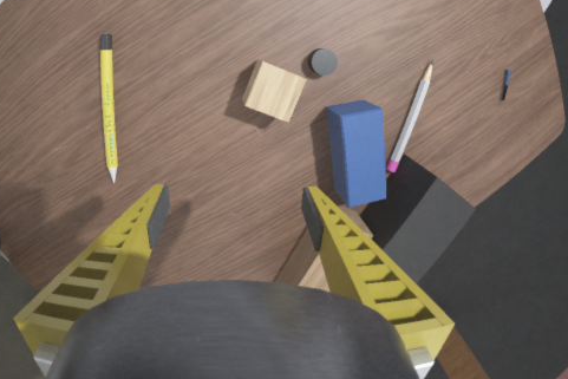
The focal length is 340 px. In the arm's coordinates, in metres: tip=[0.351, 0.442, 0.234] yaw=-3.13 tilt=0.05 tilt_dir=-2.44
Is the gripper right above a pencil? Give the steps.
Pencil: at (410, 121)
Going straight down, the gripper lands at: (230, 123)
Offset right in the picture ≈ 0.161 m
Offset up in the picture ≈ 0.006 m
Picture right, in the arm's axes = (cos(yaw), sin(yaw)) = (cos(-3.13), sin(-3.13)) = (-1.000, -0.012)
Picture up, in the arm's axes = (-sin(yaw), cos(yaw)) = (0.012, -1.000)
Move = offset right × picture right + offset up × picture up = 0.161 × (-1.000, -0.012) + 0.006 × (0.012, -1.000) = (-0.161, -0.008) m
Goal = tip + move = (0.351, 0.442) + (-0.161, -0.008) = (0.190, 0.434) m
Length of the move = √((-0.161)² + (-0.008)²) = 0.161 m
Lined up (within 0.02 m)? 0.161 ≥ 0.02, so no
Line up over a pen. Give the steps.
Pen: at (108, 103)
Going straight down, the gripper lands at: (230, 123)
Offset right in the picture ≈ -0.100 m
Offset up in the picture ≈ 0.020 m
Picture right, in the arm's axes = (cos(yaw), sin(yaw)) = (cos(-3.13), sin(-3.13)) = (-1.000, -0.012)
Picture up, in the arm's axes = (-sin(yaw), cos(yaw)) = (0.012, -1.000)
Move = offset right × picture right + offset up × picture up = -0.100 × (-1.000, -0.012) + 0.020 × (0.012, -1.000) = (0.100, -0.019) m
Goal = tip + move = (0.351, 0.442) + (0.100, -0.019) = (0.451, 0.423) m
Length of the move = √(0.100² + (-0.019)²) = 0.102 m
Lined up already (within 0.02 m)? 0.102 ≥ 0.02, so no
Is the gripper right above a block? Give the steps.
Block: at (273, 91)
Going straight down, the gripper lands at: (230, 123)
Offset right in the picture ≈ 0.030 m
Offset up in the picture ≈ 0.032 m
Picture right, in the arm's axes = (cos(yaw), sin(yaw)) = (cos(-3.13), sin(-3.13)) = (-1.000, -0.012)
Picture up, in the arm's axes = (-sin(yaw), cos(yaw)) = (0.012, -1.000)
Move = offset right × picture right + offset up × picture up = 0.030 × (-1.000, -0.012) + 0.032 × (0.012, -1.000) = (-0.030, -0.032) m
Goal = tip + move = (0.351, 0.442) + (-0.030, -0.032) = (0.321, 0.410) m
Length of the move = √((-0.030)² + (-0.032)²) = 0.044 m
Lined up (within 0.02 m)? 0.044 ≥ 0.02, so no
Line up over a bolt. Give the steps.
Bolt: at (506, 83)
Going straight down, the gripper lands at: (230, 123)
Offset right in the picture ≈ 0.284 m
Offset up in the picture ≈ 0.050 m
Picture right, in the arm's axes = (cos(yaw), sin(yaw)) = (cos(-3.13), sin(-3.13)) = (-1.000, -0.012)
Picture up, in the arm's axes = (-sin(yaw), cos(yaw)) = (0.012, -1.000)
Move = offset right × picture right + offset up × picture up = 0.284 × (-1.000, -0.012) + 0.050 × (0.012, -1.000) = (-0.283, -0.053) m
Goal = tip + move = (0.351, 0.442) + (-0.283, -0.053) = (0.068, 0.389) m
Length of the move = √((-0.283)² + (-0.053)²) = 0.288 m
Lined up already (within 0.02 m)? 0.288 ≥ 0.02, so no
